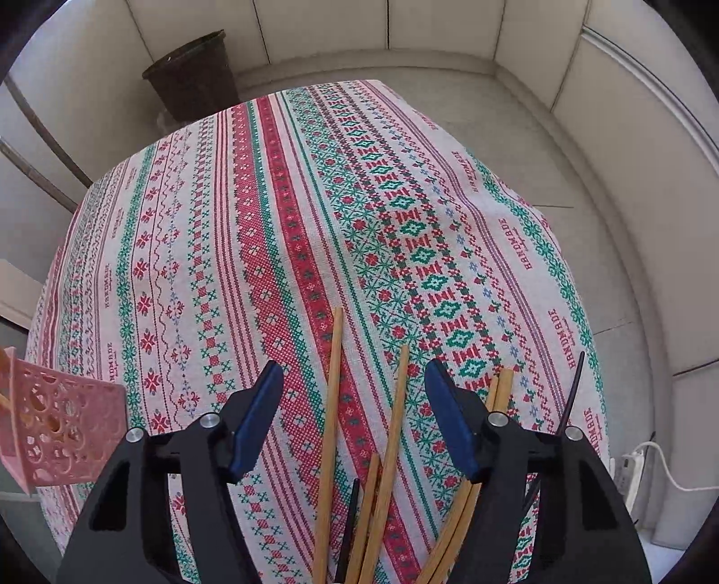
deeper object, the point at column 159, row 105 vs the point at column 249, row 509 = the point at column 159, row 105
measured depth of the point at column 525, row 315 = 14.6 centimeters
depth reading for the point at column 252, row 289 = 15.7 centimeters
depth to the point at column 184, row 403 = 13.8 centimeters
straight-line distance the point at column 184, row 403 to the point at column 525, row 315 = 21.6 centimeters
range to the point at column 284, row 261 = 15.8 centimeters
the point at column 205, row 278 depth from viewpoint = 16.1 centimeters
